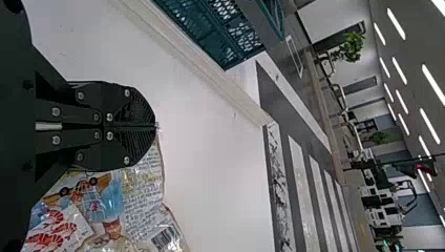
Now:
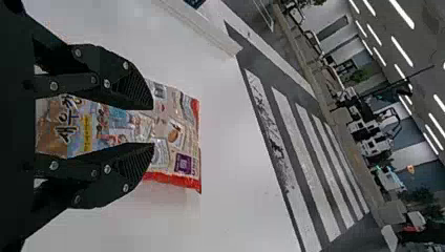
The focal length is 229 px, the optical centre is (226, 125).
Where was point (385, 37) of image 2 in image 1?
[413, 106]
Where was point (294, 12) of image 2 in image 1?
[325, 63]
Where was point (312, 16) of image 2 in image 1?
[342, 70]
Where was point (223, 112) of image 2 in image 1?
[229, 223]
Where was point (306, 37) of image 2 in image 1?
[333, 90]
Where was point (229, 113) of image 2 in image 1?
[237, 223]
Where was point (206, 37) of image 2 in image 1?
[231, 103]
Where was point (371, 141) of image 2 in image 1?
[381, 211]
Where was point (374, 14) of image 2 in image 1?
[405, 81]
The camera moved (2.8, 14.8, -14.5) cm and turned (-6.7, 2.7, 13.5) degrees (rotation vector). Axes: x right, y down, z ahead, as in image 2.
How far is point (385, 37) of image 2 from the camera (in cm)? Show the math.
Match in image 1: (413, 106)
Lens distortion: small
Without the rotation = (413, 106) rotated by (6.7, -2.7, -13.5) degrees = (388, 38)
Shift in x = 388 - 385 = 3 px, too small to triangulate
Depth by eye ≈ 805.9 cm
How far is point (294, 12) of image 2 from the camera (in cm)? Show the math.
Match in image 1: (325, 63)
Lens distortion: small
Without the rotation = (325, 63) rotated by (6.7, -2.7, -13.5) degrees = (296, 14)
Shift in x = 296 - 294 = 2 px, too small to triangulate
Depth by eye ≈ 836.3 cm
